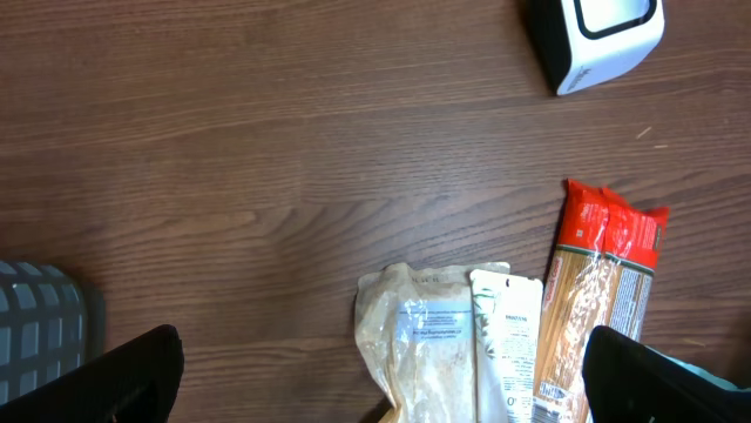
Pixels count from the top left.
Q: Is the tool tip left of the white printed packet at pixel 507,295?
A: Yes
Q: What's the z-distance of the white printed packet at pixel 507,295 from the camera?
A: 336 millimetres
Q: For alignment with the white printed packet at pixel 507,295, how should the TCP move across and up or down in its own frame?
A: 115 millimetres right and 141 millimetres down
